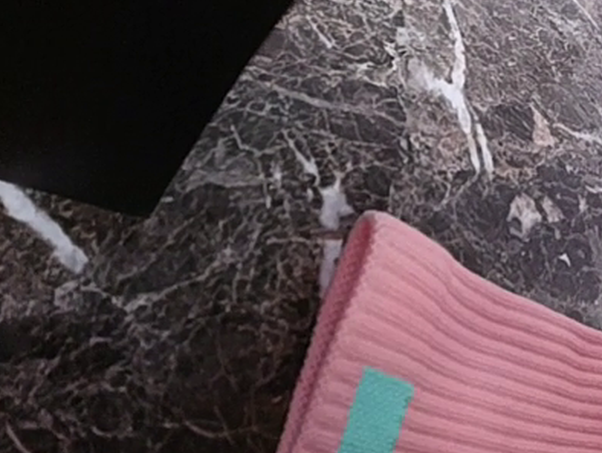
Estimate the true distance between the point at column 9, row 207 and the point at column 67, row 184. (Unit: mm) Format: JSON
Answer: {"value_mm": 15}
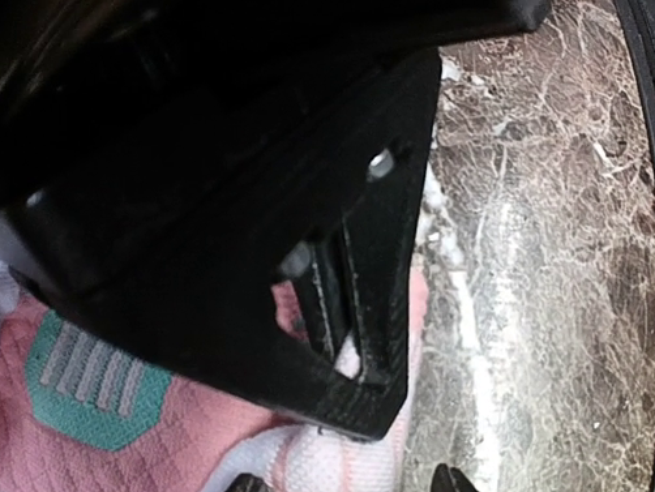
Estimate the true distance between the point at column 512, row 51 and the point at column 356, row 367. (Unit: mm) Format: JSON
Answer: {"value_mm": 151}
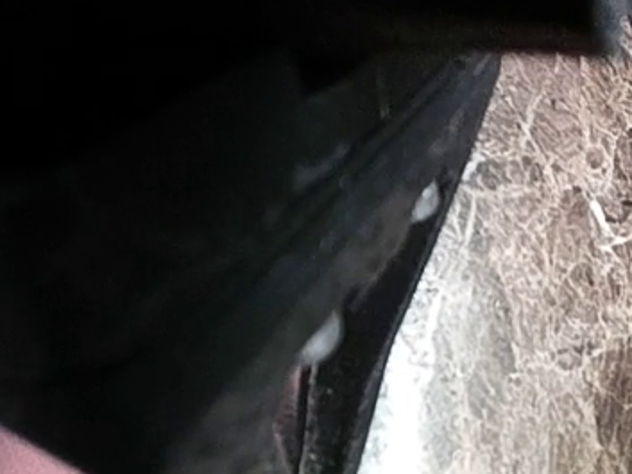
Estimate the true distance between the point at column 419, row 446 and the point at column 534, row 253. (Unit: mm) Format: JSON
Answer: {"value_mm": 60}
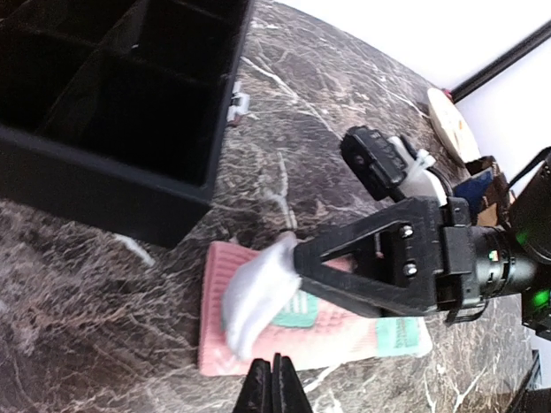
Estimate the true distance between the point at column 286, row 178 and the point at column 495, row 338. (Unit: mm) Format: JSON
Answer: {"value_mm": 438}
